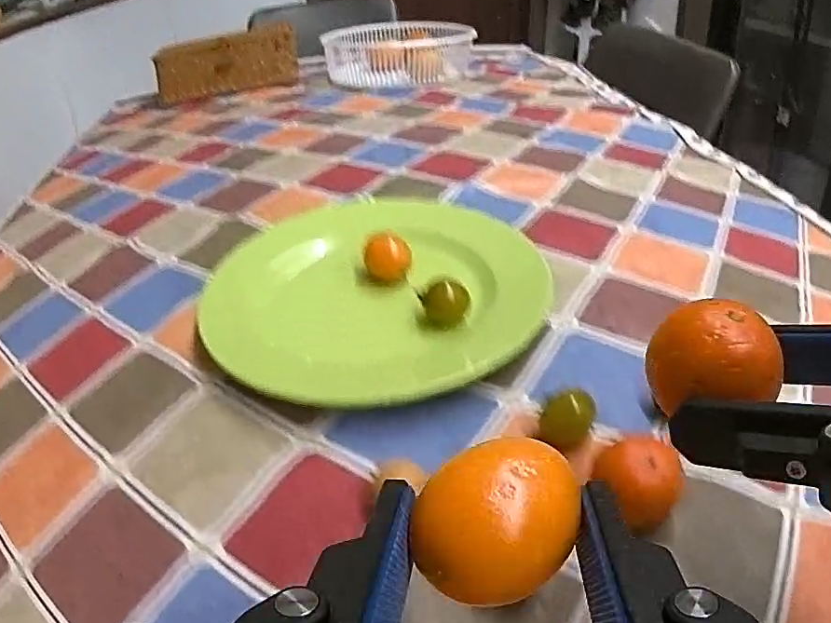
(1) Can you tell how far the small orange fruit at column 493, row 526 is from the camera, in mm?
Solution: About 102 mm from the camera.
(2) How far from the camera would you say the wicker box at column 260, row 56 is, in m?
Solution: I'd say 0.818 m.
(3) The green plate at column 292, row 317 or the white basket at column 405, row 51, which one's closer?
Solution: Closer: the green plate
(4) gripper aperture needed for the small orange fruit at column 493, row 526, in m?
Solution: 0.037 m wide.
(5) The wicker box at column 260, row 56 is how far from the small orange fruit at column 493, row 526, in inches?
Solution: About 38.4 in apart.
